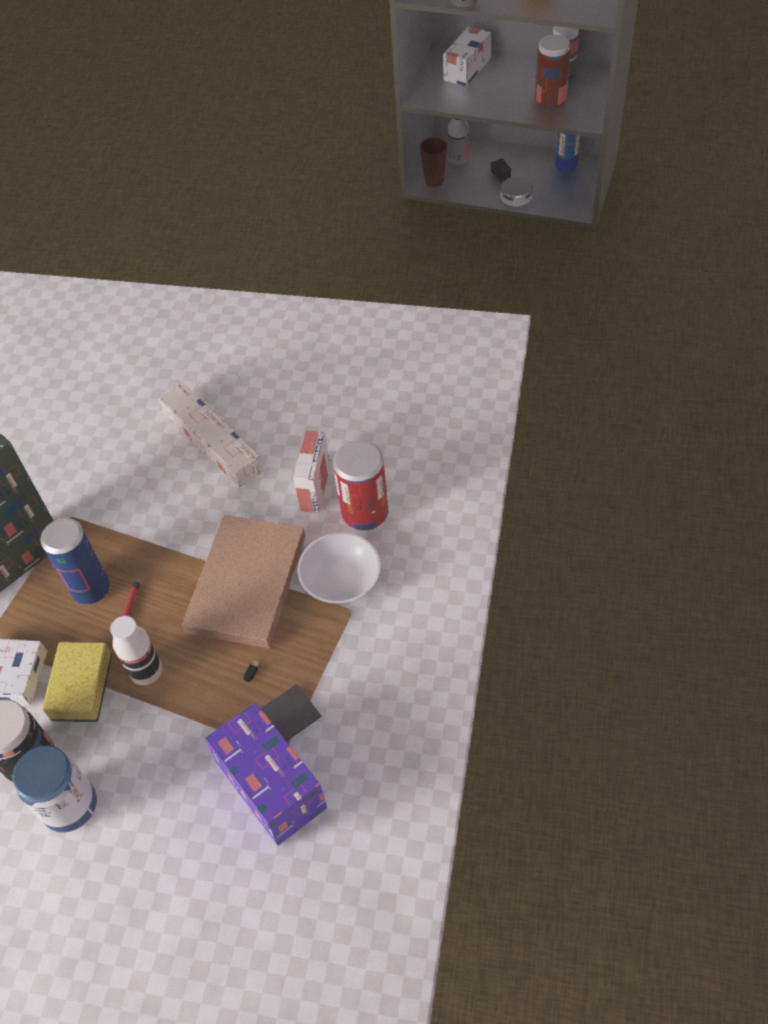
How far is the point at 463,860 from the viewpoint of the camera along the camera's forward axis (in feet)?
6.191

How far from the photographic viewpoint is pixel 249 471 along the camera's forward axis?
1531 millimetres

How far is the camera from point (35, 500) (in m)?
1.411

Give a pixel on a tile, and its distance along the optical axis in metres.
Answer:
(291, 712), 1.329 metres

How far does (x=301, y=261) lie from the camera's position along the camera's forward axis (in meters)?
2.788

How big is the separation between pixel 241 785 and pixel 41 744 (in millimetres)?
257

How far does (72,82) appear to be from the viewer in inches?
130.36

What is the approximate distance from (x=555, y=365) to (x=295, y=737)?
1.453 meters

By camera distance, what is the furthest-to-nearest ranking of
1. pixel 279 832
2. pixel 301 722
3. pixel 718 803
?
pixel 718 803 > pixel 301 722 > pixel 279 832

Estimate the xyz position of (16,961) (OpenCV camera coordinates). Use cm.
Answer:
(-40.3, 49.2, 118.7)

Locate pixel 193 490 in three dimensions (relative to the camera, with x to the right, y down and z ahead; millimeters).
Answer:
(-271, -31, 1543)

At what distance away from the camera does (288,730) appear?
1.316 meters

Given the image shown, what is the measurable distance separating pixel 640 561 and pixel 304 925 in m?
1.242

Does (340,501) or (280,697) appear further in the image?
(340,501)

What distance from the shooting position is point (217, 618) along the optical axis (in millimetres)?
1392

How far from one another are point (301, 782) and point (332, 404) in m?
0.621

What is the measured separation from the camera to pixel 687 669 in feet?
6.784

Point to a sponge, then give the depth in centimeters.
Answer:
[77,682], 133.9 centimeters

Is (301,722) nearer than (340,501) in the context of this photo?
Yes
